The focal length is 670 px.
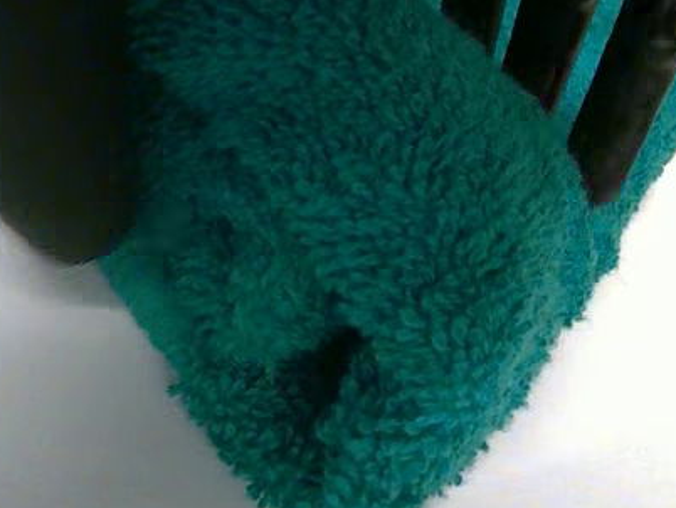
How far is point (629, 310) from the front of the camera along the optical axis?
0.18 meters

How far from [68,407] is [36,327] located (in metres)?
0.01

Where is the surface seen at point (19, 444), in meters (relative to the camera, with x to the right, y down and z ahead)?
(-0.046, 0.028, 0.099)

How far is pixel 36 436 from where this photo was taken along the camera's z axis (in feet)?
0.33

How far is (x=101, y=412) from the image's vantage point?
106 millimetres

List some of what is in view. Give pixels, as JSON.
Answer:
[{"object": "green towel", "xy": [396, 244]}]

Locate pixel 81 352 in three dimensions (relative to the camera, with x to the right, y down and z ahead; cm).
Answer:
(-4.1, 1.6, 11.0)

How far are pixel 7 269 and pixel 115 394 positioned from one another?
0.03 meters

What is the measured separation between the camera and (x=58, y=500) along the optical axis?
97 millimetres

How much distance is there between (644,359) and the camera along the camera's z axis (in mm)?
167

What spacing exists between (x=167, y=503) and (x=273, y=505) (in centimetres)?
1.6

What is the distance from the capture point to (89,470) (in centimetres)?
10.1

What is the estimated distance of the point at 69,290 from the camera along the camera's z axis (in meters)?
0.12

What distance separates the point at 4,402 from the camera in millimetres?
102
